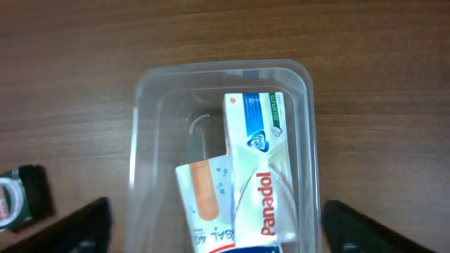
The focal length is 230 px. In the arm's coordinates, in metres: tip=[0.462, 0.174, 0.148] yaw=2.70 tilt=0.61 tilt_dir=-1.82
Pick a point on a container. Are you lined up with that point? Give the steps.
Container: at (181, 91)
Spot straight below the gripper: (237, 189)
Gap right in the picture: about -0.050 m
Gap up in the picture: about 0.083 m
Picture right, in the arm's axes = (cos(yaw), sin(yaw)) = (cos(2.70), sin(2.70)) = (-0.904, 0.427)
Picture up, in the arm's axes = (-sin(yaw), cos(yaw)) = (-0.427, -0.904)
Move = gap right * picture right + gap up * picture up = -0.050 * (-0.904, 0.427) + 0.083 * (-0.427, -0.904) = (0.010, -0.096) m
Target = tip + move = (0.462, 0.174) + (0.010, -0.096) = (0.472, 0.078) m
Distance to move = sqrt(0.010^2 + (-0.096)^2) = 0.097 m
Lined up (within 0.02 m)? 0.097 >= 0.02, so no
